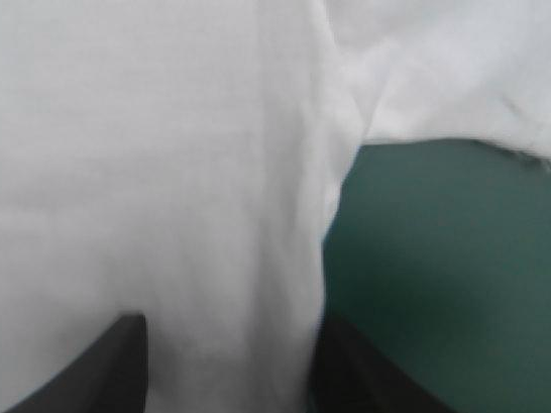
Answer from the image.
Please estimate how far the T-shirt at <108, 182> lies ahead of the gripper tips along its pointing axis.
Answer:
16 mm
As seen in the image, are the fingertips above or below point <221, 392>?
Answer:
above
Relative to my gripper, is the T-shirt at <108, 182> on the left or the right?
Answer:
left
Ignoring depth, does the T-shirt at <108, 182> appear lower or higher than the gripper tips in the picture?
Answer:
higher
